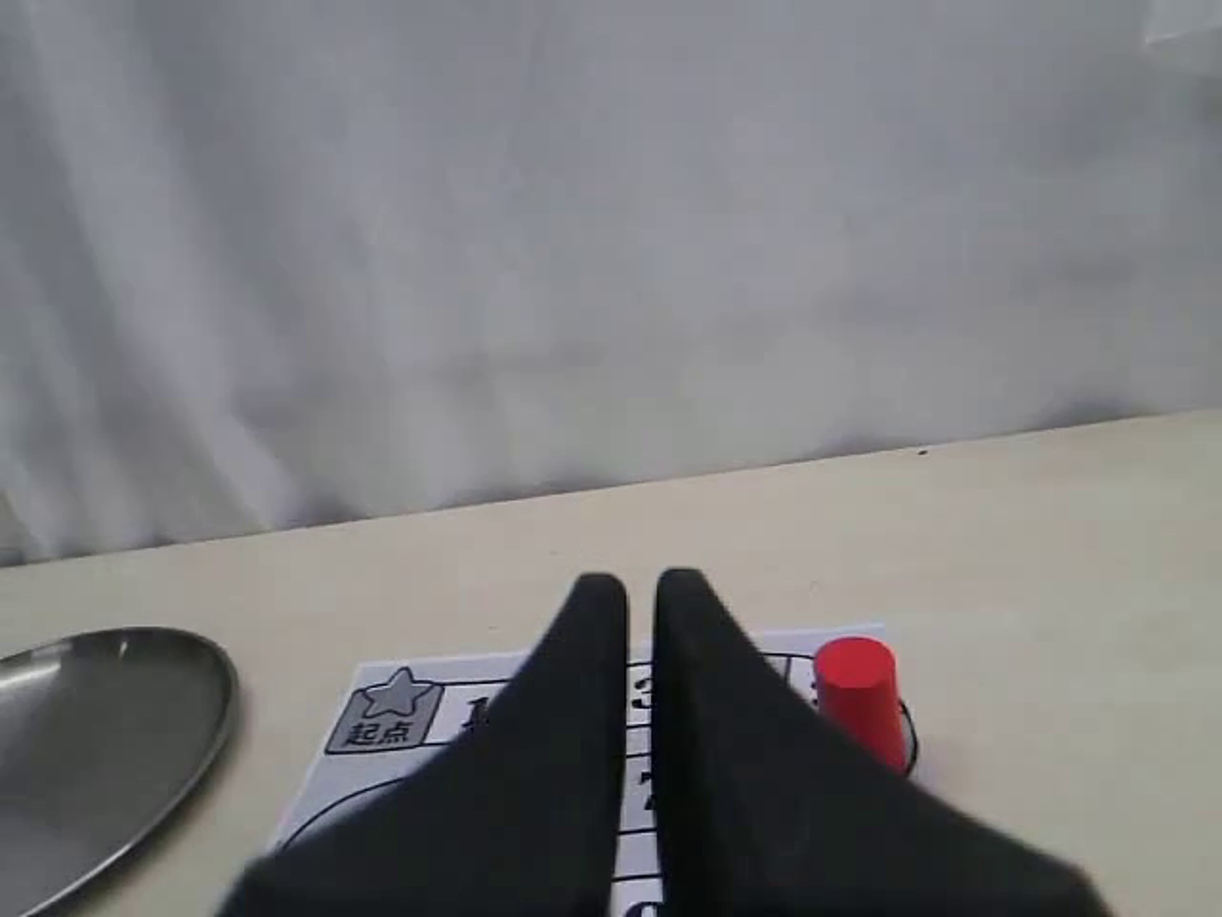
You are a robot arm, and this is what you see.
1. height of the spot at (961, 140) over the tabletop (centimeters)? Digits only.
20.9
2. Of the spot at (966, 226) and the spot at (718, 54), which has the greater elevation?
spot at (718, 54)
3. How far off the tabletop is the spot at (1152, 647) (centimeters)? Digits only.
0.0
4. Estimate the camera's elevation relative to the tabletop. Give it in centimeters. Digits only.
30.5
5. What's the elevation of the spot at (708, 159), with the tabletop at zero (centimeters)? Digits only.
22.6
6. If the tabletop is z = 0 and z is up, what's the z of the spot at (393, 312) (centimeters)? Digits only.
15.8
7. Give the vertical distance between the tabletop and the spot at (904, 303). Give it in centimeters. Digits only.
10.7
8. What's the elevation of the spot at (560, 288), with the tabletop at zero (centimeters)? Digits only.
15.6
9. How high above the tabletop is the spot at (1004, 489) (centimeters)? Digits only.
0.0
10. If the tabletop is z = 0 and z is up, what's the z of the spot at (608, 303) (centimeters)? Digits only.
14.1
